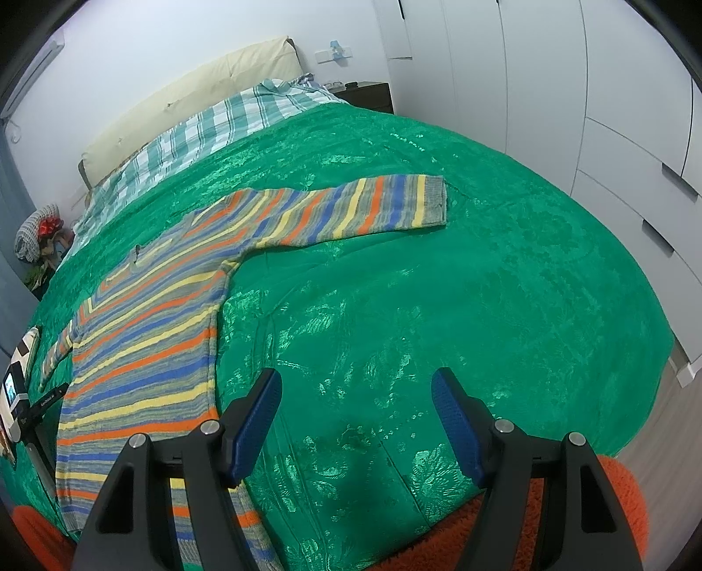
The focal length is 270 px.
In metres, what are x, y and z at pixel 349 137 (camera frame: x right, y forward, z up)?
(-0.011, 0.481, 0.331)

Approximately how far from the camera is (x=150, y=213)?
1.896ft

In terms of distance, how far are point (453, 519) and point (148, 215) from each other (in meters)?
0.87

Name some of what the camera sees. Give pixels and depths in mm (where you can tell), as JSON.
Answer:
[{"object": "orange fuzzy cloth", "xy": [466, 533]}, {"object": "sweater", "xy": [144, 343], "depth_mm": 261}]

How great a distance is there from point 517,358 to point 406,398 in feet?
0.28

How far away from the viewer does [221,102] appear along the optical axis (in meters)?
1.12

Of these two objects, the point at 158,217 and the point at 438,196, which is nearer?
the point at 438,196

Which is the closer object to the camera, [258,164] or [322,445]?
[322,445]

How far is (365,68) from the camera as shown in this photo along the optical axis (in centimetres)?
147.1

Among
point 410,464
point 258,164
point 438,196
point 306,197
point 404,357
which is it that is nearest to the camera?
point 410,464

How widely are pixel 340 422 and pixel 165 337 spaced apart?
9.09 inches

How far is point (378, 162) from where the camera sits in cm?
38.1

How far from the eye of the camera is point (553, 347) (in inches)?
6.38

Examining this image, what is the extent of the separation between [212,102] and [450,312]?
1.77 metres

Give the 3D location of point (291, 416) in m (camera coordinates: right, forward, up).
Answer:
(-0.048, 0.185, -0.086)

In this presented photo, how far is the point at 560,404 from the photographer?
13.7 centimetres

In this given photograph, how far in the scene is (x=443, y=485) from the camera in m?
0.13

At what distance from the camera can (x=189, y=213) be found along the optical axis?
0.44 m
